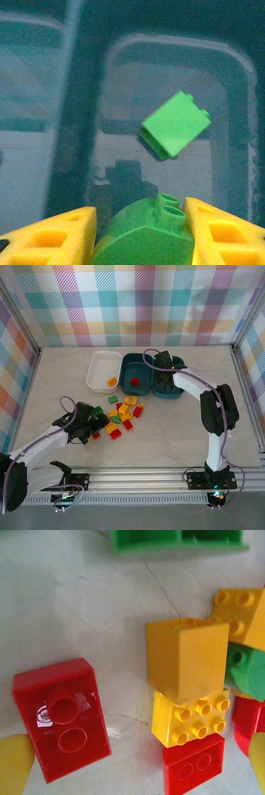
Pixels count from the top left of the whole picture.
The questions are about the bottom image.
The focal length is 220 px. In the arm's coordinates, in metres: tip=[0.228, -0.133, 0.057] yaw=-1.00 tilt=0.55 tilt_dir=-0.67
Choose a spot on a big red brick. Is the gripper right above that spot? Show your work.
Big red brick: at (60, 717)
Spot straight below the gripper: (106, 707)
Offset right in the image ≈ -0.029 m
Offset up in the image ≈ 0.013 m (as if seen from straight overhead; perspective puts the point's pixel below the landing spot)
Image right, in the arm's axes = (cos(yaw), sin(yaw)) = (cos(-1.00), sin(-1.00)) = (0.540, -0.841)
Image up, in the arm's axes = (-sin(yaw), cos(yaw)) = (0.841, 0.540)
Move = offset right * image right + offset up * image up = -0.029 * (0.540, -0.841) + 0.013 * (0.841, 0.540) = (-0.005, 0.031) m
Goal = tip + move = (0.228, -0.133) + (-0.005, 0.031) = (0.223, -0.102) m
Length of the move = sqrt((-0.005)^2 + 0.031^2) = 0.031 m
Lined up (within 0.02 m)? 0.031 >= 0.02, so no
